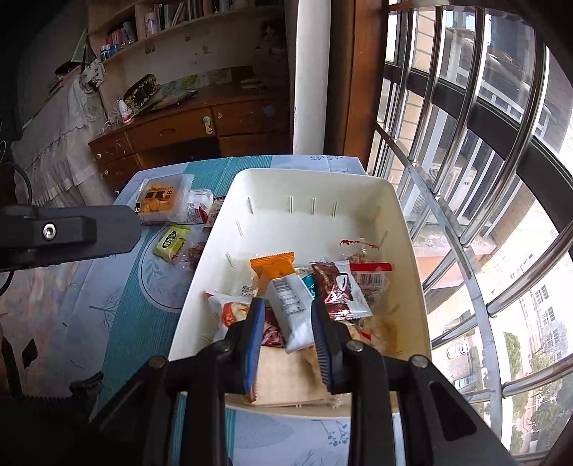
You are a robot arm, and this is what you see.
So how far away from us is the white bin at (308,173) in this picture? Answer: 12.6in
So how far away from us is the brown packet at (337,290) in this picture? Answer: 8.9in
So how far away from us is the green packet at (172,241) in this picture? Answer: 13.3in
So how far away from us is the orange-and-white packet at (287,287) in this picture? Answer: 8.4in
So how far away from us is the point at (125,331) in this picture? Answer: 10.0in
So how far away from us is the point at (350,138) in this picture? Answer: 24.2in
